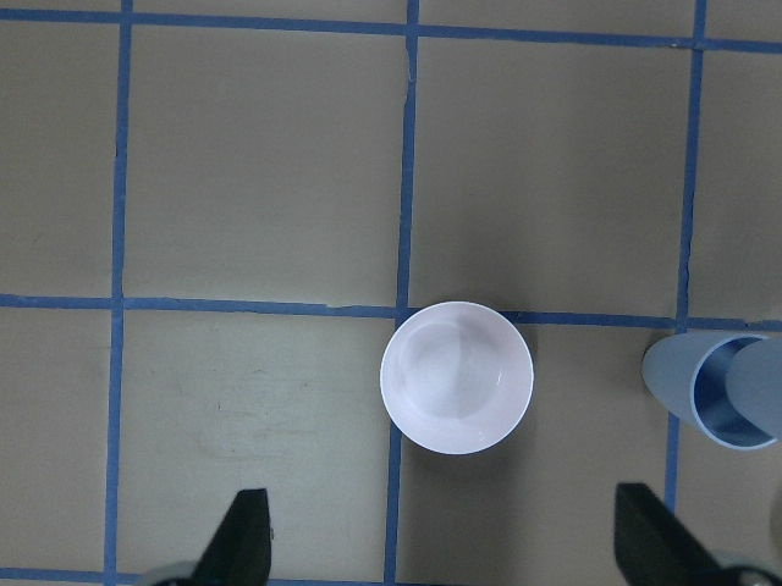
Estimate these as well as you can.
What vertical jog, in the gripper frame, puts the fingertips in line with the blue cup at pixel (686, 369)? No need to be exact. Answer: down 2 cm
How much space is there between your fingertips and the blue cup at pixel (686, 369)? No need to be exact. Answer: 31 cm
